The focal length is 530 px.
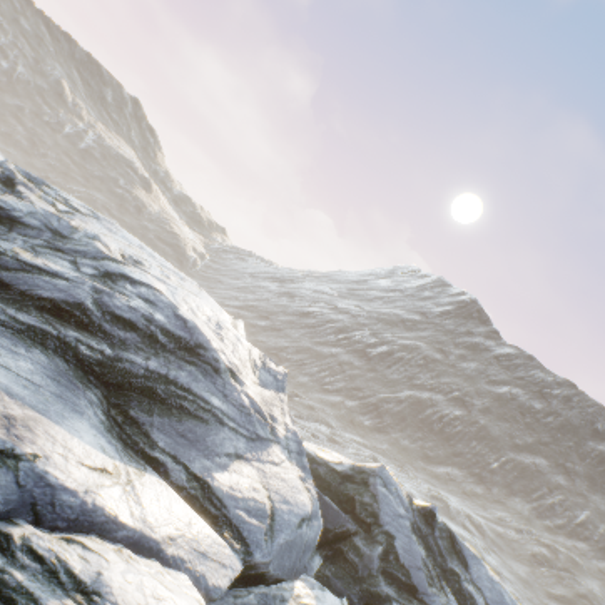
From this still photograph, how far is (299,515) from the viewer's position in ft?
50.7

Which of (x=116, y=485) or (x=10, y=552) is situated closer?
(x=10, y=552)

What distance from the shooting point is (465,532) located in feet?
193

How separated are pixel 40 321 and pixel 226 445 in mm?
6233

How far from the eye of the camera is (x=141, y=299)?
16.3 m

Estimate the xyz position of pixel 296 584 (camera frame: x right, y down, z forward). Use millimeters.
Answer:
(-233, 8277, 15293)

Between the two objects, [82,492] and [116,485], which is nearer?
[82,492]

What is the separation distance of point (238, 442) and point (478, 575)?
1280 centimetres

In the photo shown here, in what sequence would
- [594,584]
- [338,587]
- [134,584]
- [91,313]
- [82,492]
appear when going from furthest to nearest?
[594,584] > [338,587] > [91,313] > [82,492] > [134,584]

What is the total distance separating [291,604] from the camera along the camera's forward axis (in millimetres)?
14212

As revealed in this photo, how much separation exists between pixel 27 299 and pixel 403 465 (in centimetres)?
7188

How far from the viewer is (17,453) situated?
887 centimetres

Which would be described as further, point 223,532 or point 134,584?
point 223,532

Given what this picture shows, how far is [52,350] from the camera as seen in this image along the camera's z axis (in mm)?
12795

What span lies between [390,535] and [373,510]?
119 centimetres

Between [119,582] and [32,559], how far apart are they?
1354 mm

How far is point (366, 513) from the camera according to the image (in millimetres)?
21320

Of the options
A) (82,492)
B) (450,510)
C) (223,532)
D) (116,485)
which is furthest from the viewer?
(450,510)

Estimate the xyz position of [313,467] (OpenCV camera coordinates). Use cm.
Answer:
(38, 759, 2422)

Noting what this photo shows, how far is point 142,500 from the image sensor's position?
10877 mm

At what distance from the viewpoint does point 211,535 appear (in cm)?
1181

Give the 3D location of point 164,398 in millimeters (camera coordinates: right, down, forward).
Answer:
(-4004, 2794, 14869)

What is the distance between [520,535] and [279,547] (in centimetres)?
6845
